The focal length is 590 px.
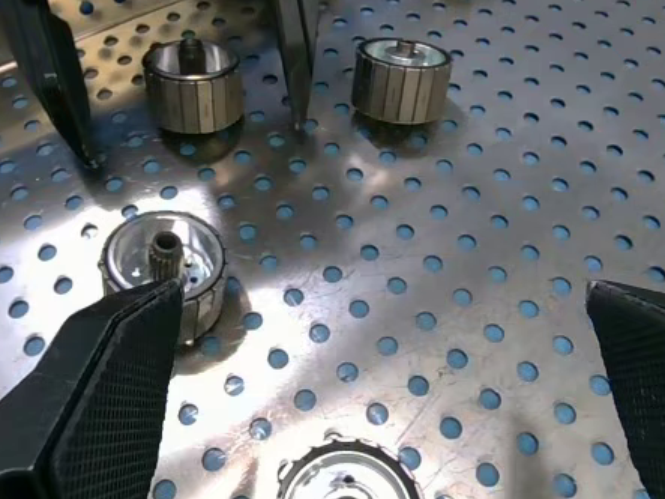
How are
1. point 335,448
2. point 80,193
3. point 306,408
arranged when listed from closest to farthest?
point 335,448 < point 306,408 < point 80,193

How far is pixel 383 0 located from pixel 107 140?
13.6 cm

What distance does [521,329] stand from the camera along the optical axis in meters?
0.179

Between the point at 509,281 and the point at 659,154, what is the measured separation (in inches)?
3.32

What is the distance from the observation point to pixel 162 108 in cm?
20.1

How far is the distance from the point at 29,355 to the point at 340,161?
0.119m

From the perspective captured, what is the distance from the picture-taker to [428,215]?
200 mm

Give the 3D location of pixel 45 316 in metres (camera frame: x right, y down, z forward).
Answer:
(-0.088, 0.021, 0.178)

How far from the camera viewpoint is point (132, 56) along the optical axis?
0.240m

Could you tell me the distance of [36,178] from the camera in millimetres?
205

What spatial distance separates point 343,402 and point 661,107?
0.562 feet

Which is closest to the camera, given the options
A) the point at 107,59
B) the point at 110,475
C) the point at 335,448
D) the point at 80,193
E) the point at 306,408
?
the point at 110,475

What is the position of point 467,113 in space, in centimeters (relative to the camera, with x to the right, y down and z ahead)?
(5.2, -5.2, 22.6)

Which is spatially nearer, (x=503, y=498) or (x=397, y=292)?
(x=503, y=498)

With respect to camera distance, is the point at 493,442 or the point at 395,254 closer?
the point at 493,442

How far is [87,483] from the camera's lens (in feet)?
0.212

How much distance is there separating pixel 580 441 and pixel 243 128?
0.152m

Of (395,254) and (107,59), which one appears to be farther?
(107,59)

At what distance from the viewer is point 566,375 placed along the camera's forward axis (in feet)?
0.563

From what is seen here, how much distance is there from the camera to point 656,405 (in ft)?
0.275

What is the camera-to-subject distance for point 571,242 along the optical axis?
0.641 feet

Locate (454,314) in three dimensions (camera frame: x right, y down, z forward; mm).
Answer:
(37, 20, 180)

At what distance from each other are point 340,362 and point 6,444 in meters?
0.120
